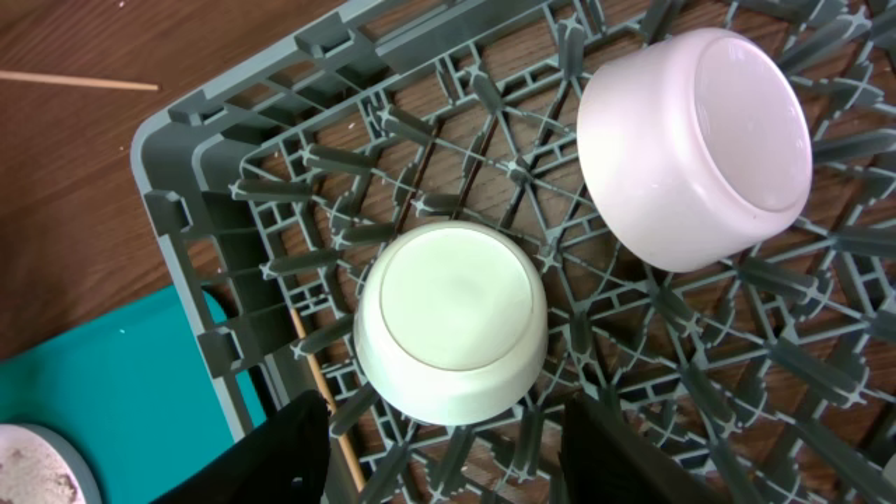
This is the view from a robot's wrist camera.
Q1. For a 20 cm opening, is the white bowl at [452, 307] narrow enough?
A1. yep

